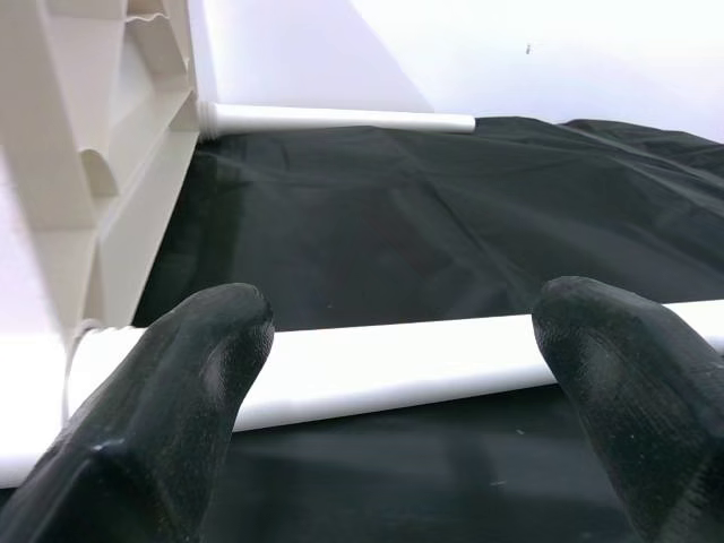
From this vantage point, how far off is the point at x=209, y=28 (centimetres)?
about 58.0 cm
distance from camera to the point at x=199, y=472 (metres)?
about 0.067 m
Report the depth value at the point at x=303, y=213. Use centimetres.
about 36.1 cm
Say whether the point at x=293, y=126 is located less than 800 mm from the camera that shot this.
yes
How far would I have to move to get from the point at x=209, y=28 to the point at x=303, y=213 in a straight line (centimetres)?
about 37.2 cm
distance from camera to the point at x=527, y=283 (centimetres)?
about 28.0 cm
